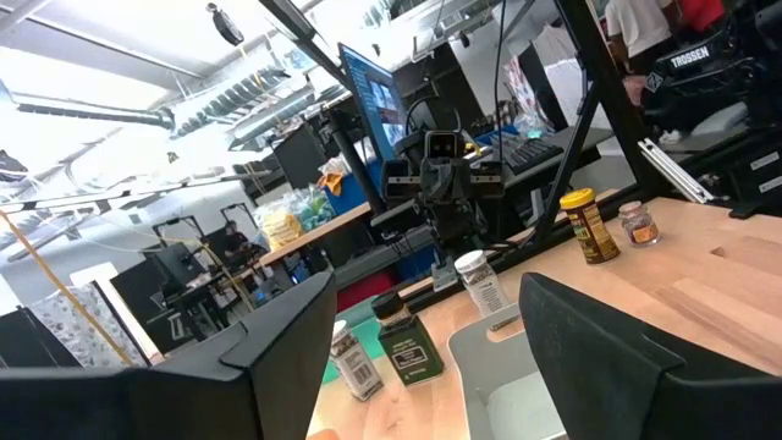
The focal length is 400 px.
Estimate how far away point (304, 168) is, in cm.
289.0
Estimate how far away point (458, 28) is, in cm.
501.9
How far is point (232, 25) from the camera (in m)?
3.469
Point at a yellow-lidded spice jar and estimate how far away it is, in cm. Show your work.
Pixel: (577, 202)
Edges: (574, 191), (603, 260)
Size in the image = sqrt((603 - 574)**2 + (260 - 191)**2) = 75 px
True size ~ 11.1 cm
Distance from the camera = focal length * true size / size in the image = 400 * 11.1 / 75 = 59.2 cm
